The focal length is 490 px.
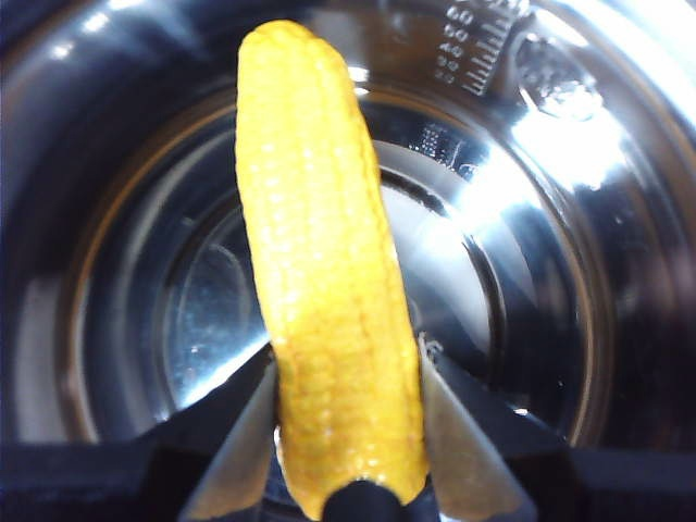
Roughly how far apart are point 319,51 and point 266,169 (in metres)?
0.04

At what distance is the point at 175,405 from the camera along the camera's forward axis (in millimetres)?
199

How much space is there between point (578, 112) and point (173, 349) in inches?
6.69

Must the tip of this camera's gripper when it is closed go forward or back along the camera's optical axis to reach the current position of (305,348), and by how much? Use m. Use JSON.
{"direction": "back", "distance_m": 0.025}

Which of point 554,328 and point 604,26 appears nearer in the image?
point 604,26

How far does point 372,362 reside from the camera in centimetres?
10.8

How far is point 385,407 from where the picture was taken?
0.11 metres

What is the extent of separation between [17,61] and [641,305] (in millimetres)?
175

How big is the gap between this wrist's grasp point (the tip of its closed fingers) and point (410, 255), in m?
0.08

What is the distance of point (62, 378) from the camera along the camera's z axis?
6.71 inches

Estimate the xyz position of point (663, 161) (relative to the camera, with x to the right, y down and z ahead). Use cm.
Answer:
(7.3, -2.3, 11.7)

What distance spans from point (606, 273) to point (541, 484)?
0.332 ft

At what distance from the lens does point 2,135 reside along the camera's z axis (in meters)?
0.13

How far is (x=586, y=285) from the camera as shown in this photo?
6.22 inches

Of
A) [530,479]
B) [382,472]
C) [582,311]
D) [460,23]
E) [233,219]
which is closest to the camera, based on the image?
[530,479]

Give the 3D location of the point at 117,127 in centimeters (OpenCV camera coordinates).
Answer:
(-7.5, -4.1, 15.4)

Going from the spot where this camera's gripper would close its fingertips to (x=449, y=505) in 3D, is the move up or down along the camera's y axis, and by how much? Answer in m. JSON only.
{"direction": "down", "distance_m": 0.024}

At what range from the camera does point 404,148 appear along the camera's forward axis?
18.8cm

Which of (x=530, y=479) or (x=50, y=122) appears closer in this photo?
(x=530, y=479)

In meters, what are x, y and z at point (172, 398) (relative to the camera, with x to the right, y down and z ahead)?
(-0.075, 0.056, 0.199)

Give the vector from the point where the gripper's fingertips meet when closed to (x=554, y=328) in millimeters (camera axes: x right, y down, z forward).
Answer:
(70, -1, 40)

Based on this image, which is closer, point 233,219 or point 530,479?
point 530,479

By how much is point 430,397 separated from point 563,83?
0.09 meters

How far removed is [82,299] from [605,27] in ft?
0.59

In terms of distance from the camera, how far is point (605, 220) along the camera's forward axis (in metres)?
0.14

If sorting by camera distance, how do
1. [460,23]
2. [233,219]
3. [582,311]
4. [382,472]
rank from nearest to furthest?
[382,472] → [460,23] → [582,311] → [233,219]

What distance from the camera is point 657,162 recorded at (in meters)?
0.12
